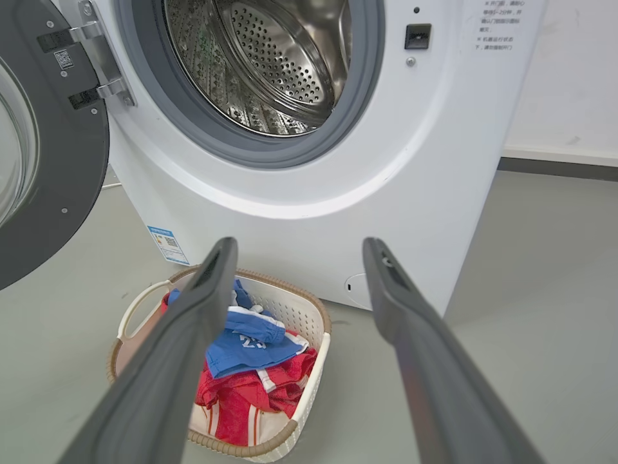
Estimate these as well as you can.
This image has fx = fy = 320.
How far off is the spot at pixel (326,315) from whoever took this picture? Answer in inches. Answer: Around 18.2 inches.
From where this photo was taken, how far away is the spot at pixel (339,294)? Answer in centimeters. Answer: Around 60.0 centimeters.
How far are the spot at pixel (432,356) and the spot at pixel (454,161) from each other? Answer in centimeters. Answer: Around 32.8 centimeters.
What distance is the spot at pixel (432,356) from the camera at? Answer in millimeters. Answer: Around 72 millimeters.
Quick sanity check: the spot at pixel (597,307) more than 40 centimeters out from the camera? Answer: Yes.
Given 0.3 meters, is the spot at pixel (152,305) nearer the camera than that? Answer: No.
